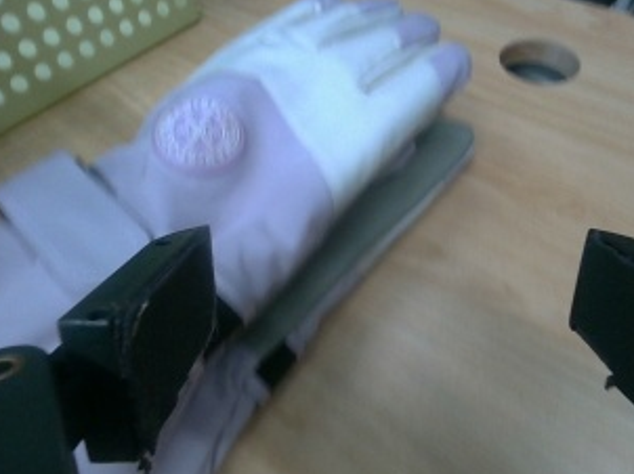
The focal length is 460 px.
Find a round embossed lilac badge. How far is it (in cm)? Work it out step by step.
Pixel: (198, 131)
Opposite edges: (154, 134), (242, 134)
Span in the image = 242 - 154 = 88 px
Actual span ≈ 2.8 cm
Depth = focal length × actual span / span in the image = 460 × 2.8 / 88 = 14.6 cm
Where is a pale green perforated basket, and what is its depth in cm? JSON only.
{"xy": [32, 36], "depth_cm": 25.9}
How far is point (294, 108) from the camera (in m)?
0.17
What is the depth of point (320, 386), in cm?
17.5
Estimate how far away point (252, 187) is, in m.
0.15
